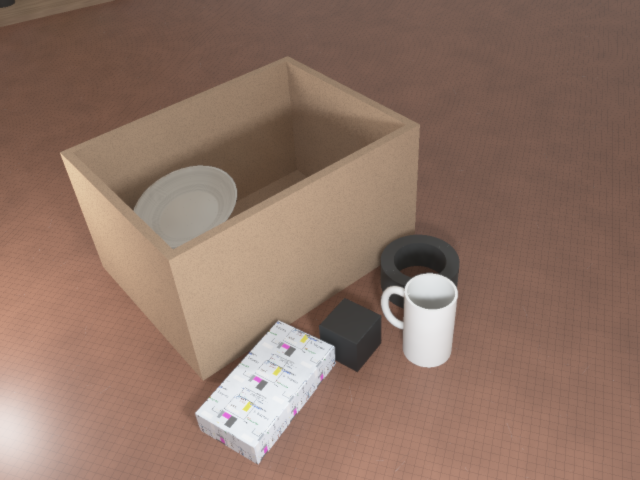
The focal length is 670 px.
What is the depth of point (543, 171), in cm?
119.1
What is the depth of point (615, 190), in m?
1.139
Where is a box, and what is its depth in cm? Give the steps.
Location: (266, 391)
Edges: (223, 443), (307, 334)
Size in the image = sqrt((307 - 223)^2 + (443 - 334)^2) = 138 px
Physical size: about 17.6 cm
Depth = focal length * physical size / size in the image = 670 * 17.6 / 138 = 85.4 cm
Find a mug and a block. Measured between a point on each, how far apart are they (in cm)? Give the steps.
Mug: at (425, 324), depth: about 83.0 cm
Block: at (352, 333), depth: about 85.9 cm
Difference in the image plane: about 9.1 cm
Depth difference = 85.9 - 83.0 = 2.9 cm
Straight-line distance = sqrt(difference in the image plane^2 + depth difference^2) = sqrt(9.1^2 + 2.9^2) = 9.6 cm
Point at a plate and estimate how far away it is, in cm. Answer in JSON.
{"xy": [187, 203], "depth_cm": 99.8}
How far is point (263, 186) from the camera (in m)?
1.198
